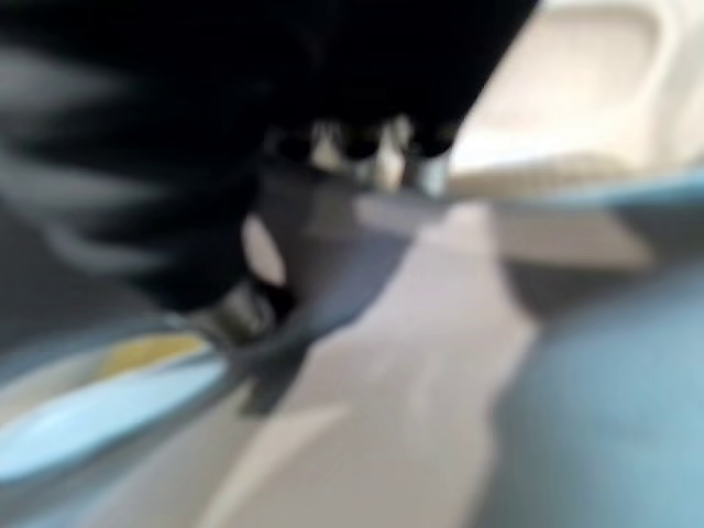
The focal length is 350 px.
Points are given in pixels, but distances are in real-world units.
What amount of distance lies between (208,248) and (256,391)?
0.061 m

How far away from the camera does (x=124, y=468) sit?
0.344 feet

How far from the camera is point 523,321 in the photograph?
104 millimetres

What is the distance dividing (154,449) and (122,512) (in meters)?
0.019

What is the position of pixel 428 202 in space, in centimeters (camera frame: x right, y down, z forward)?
(3.1, -2.6, 11.7)

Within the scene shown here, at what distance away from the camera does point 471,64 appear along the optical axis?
7.3 centimetres

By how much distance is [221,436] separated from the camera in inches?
4.19

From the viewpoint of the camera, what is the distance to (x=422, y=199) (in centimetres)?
11.6

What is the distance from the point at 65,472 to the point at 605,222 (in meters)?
0.193

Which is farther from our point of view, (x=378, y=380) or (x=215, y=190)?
(x=378, y=380)

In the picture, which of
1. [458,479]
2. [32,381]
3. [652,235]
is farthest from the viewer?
[32,381]

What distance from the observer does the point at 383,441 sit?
0.310 ft

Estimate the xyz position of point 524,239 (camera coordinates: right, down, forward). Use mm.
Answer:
(61, -13, 113)

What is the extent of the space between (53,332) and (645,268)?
16.7cm

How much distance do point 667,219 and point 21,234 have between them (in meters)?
0.178

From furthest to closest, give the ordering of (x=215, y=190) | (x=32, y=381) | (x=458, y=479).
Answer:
1. (x=32, y=381)
2. (x=458, y=479)
3. (x=215, y=190)

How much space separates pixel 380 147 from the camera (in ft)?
0.352

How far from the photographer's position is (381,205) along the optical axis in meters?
0.118

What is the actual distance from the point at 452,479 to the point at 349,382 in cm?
3.7

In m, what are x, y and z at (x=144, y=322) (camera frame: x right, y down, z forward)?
(-0.051, 0.011, 0.093)

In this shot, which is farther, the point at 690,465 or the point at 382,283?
the point at 382,283

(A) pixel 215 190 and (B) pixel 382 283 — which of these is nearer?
(A) pixel 215 190

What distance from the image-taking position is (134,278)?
0.066m
